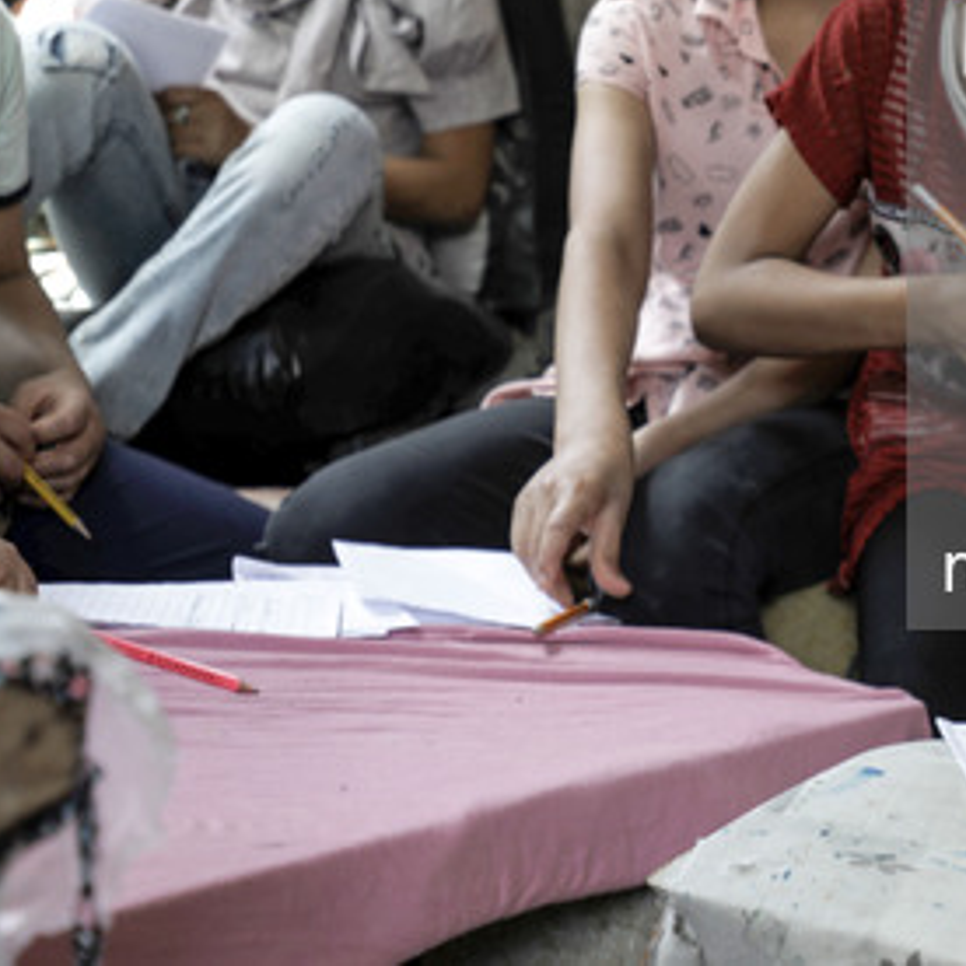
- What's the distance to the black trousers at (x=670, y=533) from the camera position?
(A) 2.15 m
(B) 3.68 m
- A
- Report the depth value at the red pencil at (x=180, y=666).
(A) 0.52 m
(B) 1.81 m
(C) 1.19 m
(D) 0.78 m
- B
